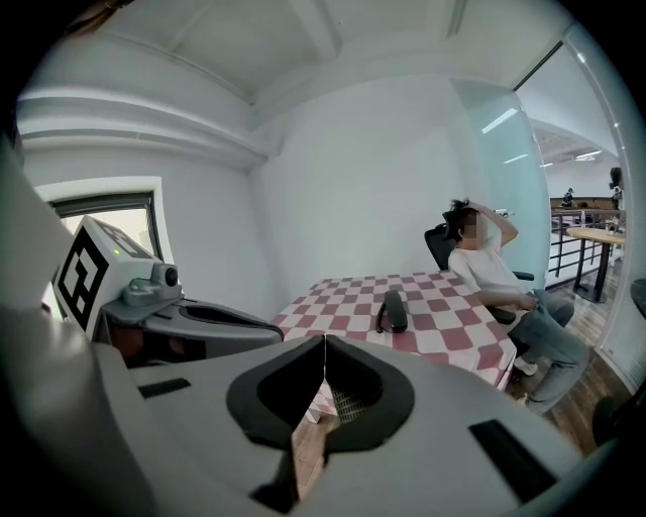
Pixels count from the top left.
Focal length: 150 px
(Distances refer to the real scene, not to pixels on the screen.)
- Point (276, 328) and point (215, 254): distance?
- roughly 4.7 ft
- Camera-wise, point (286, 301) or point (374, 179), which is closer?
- point (374, 179)
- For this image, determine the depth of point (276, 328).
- roughly 0.4 ft
